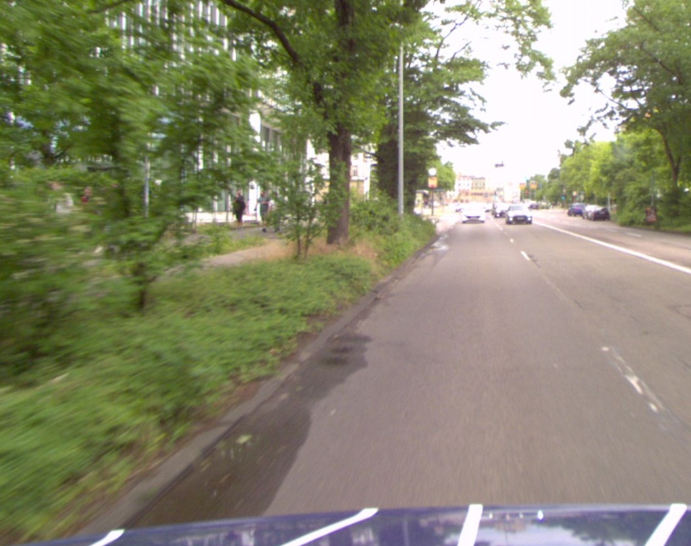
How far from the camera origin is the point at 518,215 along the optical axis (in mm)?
40473

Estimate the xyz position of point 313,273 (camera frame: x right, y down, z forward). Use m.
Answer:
(-0.41, -0.02, 10.32)

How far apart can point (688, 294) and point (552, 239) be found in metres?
13.8

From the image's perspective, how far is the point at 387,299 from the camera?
10640 mm

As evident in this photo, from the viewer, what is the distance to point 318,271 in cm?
1054

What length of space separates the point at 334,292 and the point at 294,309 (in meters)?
2.15

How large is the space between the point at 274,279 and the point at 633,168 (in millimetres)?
45935

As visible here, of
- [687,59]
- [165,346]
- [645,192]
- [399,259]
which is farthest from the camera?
[645,192]

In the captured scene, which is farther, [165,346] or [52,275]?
[165,346]

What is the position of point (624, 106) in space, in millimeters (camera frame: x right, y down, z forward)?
(15841, -9336, 30770)

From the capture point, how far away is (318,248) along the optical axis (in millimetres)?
12839

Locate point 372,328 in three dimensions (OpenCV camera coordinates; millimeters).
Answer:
(450, 731, 8311)

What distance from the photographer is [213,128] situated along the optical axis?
6.72 metres

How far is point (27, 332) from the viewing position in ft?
17.0

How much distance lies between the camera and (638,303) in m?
8.31

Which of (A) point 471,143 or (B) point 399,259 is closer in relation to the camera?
(B) point 399,259

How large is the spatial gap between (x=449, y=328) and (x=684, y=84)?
77.0 ft

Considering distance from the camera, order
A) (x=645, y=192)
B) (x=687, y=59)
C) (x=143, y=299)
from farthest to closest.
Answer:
(x=645, y=192) > (x=687, y=59) > (x=143, y=299)

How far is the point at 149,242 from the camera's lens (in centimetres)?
613

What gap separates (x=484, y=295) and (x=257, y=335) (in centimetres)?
460

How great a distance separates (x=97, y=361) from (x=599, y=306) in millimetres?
6259

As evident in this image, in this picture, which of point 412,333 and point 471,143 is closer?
point 412,333

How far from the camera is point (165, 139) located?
7.31 metres
